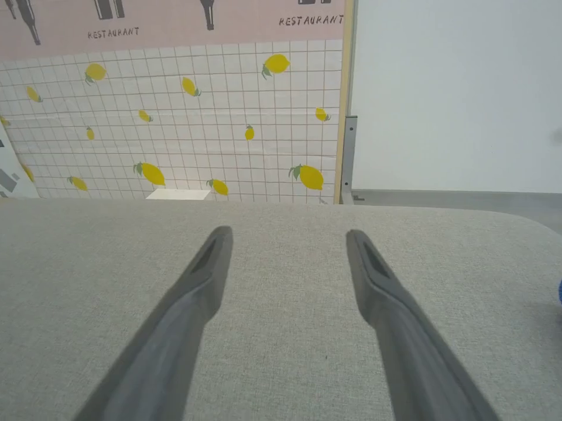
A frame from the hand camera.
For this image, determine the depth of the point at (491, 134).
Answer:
Estimated at 101.9 cm.
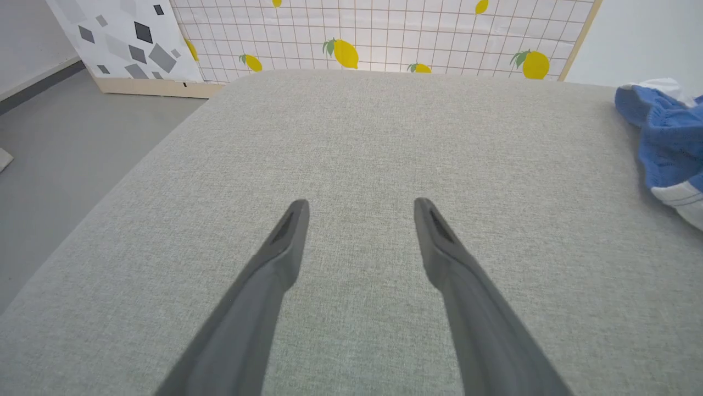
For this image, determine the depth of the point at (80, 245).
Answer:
Estimated at 22.2 cm.
